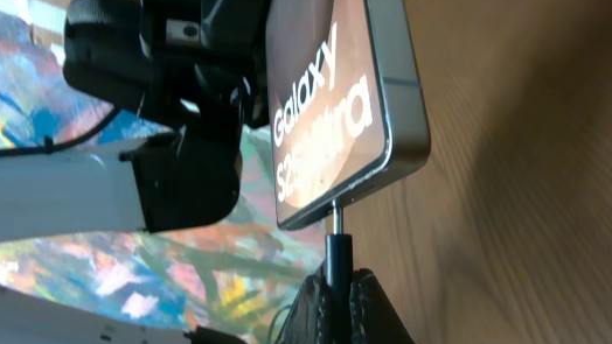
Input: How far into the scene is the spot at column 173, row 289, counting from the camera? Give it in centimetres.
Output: 121.1 centimetres, roughly.
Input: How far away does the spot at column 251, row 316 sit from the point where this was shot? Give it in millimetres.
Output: Depth: 1279 millimetres.
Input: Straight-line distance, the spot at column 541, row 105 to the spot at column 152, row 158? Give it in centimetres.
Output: Best guess: 27.2 centimetres.
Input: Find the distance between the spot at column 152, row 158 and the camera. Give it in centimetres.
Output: Maybe 24.9 centimetres.
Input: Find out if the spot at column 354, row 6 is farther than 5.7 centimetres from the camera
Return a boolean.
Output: True
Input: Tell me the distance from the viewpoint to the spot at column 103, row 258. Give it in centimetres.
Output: About 113.9 centimetres from the camera.
